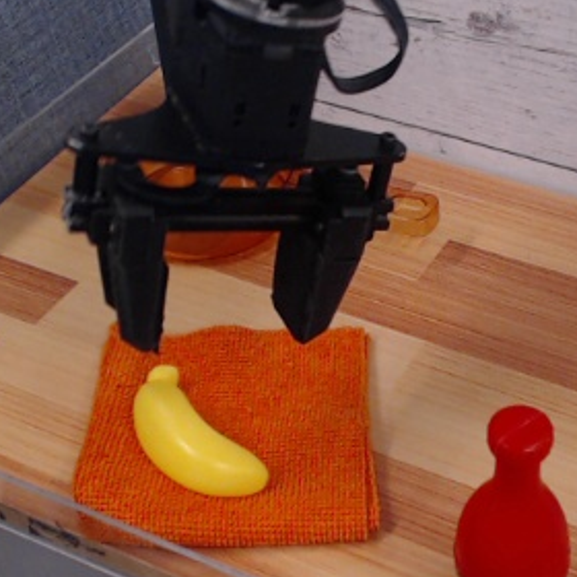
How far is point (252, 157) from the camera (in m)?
0.354
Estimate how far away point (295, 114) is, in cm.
35.2
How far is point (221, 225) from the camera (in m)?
0.371
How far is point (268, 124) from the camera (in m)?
0.350
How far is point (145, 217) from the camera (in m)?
0.347
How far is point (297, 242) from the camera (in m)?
0.400
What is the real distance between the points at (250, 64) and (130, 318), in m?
0.083
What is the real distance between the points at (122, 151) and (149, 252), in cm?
3.0
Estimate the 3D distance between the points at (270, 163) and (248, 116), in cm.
1.6
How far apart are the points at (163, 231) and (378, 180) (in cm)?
7.2
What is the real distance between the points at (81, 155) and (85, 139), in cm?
0.6
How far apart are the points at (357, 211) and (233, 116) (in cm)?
5.2
